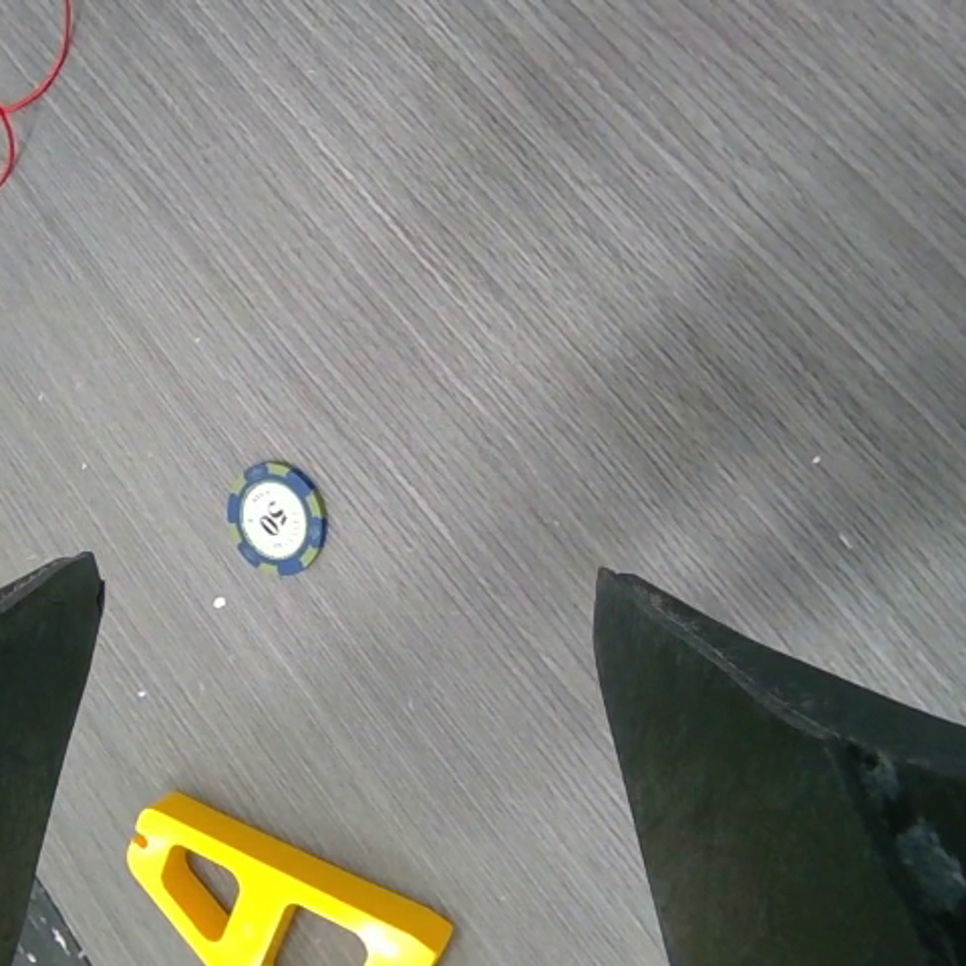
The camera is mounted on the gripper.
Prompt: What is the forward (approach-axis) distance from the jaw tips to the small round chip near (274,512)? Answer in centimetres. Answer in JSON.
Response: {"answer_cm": 10.3}

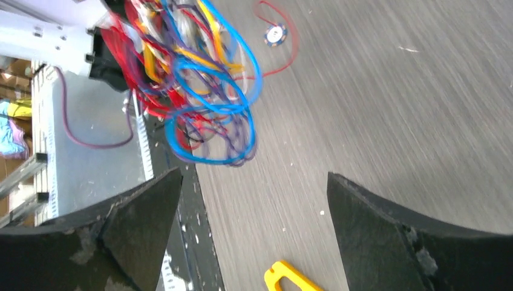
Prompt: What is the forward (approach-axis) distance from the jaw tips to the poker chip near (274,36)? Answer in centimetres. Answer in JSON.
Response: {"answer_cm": 33.4}

